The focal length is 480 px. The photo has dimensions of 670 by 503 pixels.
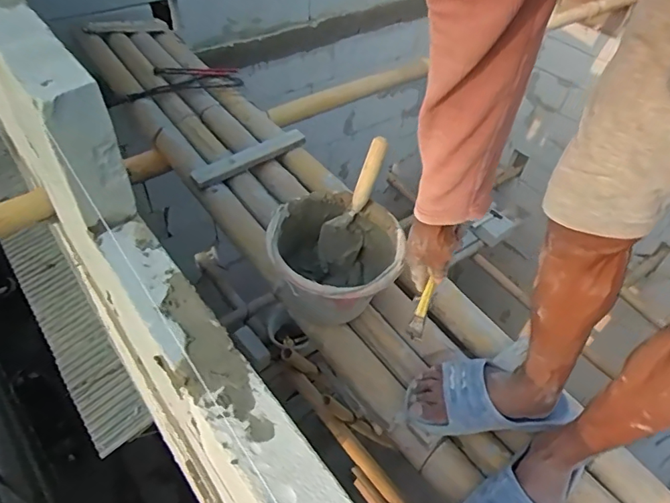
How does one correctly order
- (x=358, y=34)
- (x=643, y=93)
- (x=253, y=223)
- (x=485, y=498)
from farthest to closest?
(x=358, y=34) → (x=253, y=223) → (x=485, y=498) → (x=643, y=93)

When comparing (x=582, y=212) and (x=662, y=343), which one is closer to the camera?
(x=582, y=212)

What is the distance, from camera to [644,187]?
412 millimetres

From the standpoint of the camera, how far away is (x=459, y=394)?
2.429ft

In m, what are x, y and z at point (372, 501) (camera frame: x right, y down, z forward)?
(0.153, 1.029, 1.968)

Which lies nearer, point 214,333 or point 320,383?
point 214,333

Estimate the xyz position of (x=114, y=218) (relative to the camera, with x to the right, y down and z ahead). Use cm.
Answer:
(-30.9, -4.6, 67.1)

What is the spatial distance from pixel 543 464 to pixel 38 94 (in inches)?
31.32

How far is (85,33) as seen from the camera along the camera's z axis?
134.1cm

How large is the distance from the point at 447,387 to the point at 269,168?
0.677 meters

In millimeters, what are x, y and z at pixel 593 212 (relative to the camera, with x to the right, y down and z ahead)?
(237, -35, 439)

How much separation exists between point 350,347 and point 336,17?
65.25 inches

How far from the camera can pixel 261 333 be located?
2336 millimetres

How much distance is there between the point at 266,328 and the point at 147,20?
1411 millimetres

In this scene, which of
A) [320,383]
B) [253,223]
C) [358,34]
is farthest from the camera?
[320,383]

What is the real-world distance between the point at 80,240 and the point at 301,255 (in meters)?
0.404

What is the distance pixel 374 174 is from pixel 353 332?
29.4 centimetres

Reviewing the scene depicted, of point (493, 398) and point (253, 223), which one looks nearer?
point (493, 398)

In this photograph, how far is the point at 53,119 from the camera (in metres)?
0.520

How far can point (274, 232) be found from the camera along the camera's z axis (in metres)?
0.819

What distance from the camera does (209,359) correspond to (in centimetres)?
55.4

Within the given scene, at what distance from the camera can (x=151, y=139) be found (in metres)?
1.290

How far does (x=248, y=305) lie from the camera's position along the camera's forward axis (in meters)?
2.447
